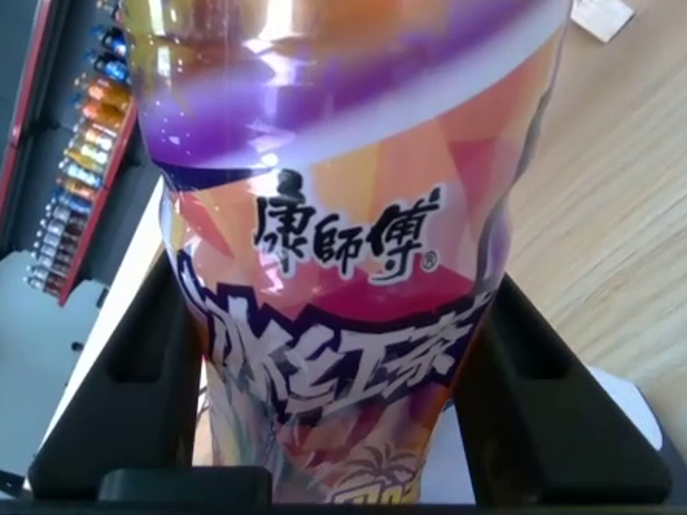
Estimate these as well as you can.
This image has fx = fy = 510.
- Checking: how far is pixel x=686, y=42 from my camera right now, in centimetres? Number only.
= 24.6
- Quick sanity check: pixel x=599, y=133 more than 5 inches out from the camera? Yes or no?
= yes
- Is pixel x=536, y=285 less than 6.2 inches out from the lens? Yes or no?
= no
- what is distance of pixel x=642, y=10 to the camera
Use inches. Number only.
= 10.9
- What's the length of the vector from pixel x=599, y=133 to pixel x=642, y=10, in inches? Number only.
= 2.8
